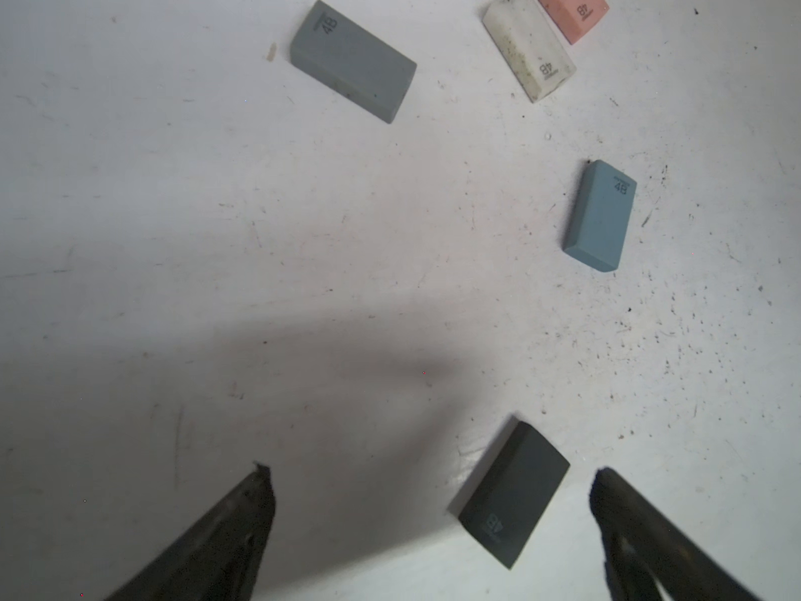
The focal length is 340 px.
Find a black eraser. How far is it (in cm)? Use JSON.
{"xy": [513, 500], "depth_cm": 12.9}
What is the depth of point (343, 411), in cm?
12.5
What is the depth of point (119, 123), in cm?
11.6
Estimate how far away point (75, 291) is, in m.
0.108
